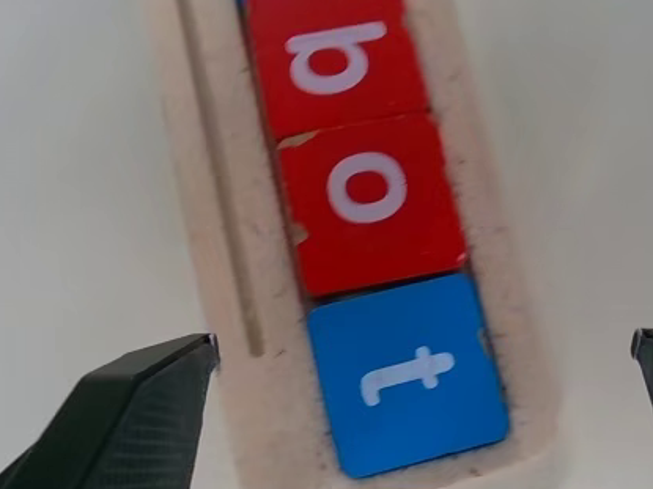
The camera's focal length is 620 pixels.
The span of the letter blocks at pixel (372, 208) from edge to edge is 3 centimetres.
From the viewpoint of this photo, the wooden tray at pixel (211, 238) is 12 centimetres away.
